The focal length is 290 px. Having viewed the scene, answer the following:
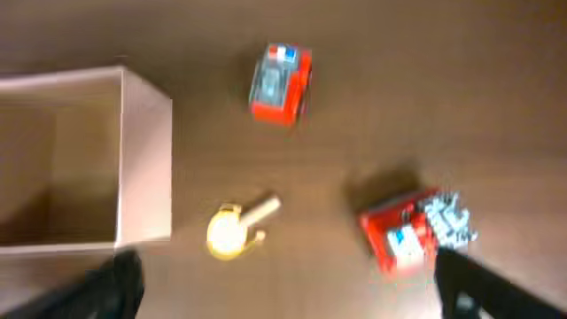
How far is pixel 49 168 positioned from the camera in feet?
1.333

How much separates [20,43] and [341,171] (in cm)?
55.3

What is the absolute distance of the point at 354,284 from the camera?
33.7 cm

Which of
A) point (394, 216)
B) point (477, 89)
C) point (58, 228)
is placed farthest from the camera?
point (58, 228)

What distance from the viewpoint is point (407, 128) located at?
0.362 m

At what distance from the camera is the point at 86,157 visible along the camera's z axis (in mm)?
410

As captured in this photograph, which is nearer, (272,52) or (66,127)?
(272,52)

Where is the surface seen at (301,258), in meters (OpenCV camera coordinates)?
(0.025, 0.122, 0.350)

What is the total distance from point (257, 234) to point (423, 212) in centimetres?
19.2

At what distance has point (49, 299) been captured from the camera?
0.062m

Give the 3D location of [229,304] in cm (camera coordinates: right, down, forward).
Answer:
(-6.3, 17.9, 35.1)

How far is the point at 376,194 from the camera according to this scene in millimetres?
353

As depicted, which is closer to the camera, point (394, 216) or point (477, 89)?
point (394, 216)

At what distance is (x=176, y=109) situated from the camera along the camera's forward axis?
16.12 inches

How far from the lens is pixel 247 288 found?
13.85 inches

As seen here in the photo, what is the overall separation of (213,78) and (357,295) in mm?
340

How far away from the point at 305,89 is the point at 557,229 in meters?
0.335
